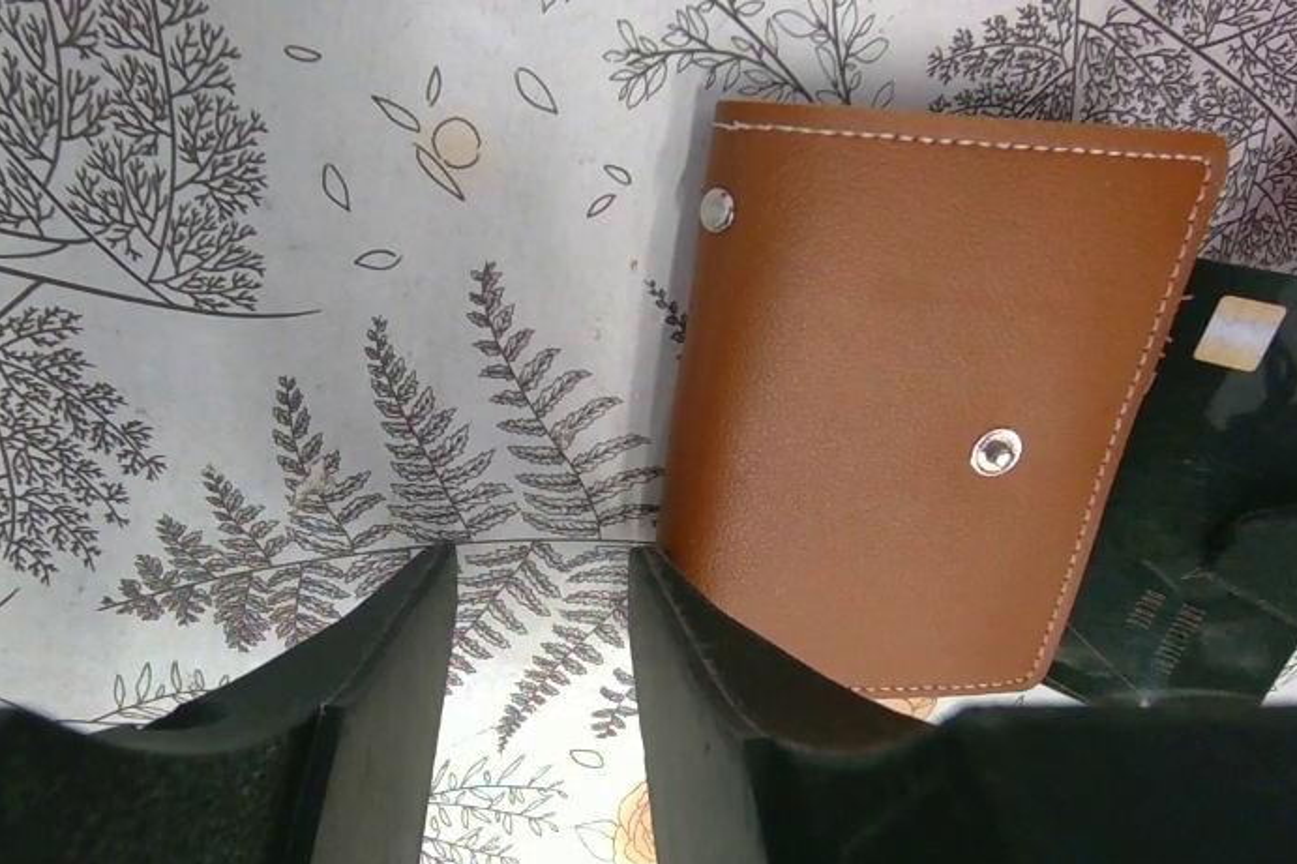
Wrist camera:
depth from camera for the square brown leather card holder at (945, 257)
(in cm)
12.2 cm
Does the square brown leather card holder at (945, 257) have a width larger than 5 cm? Return a boolean.
true
